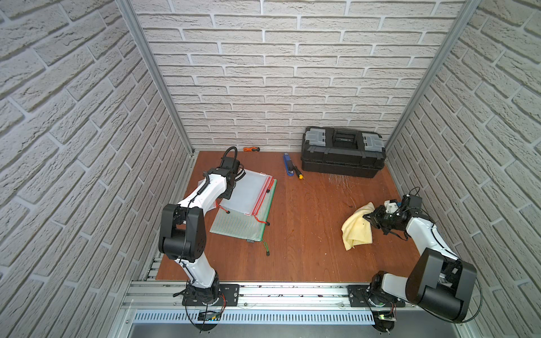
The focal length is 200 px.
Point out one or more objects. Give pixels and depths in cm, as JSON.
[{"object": "black plastic toolbox", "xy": [326, 151], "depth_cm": 100.0}, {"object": "yellow black screwdriver", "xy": [300, 175], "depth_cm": 108.7}, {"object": "blue utility knife", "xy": [290, 167], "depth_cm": 108.6}, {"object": "orange black tool", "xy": [245, 149], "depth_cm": 124.2}]
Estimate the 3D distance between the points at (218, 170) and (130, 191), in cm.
36.6
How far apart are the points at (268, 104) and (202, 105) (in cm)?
33.4
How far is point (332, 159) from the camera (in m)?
1.019
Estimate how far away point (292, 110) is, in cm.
106.8
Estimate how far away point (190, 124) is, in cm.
112.6
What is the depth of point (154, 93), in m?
0.914
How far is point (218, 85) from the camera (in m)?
0.959
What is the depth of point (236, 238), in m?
0.890
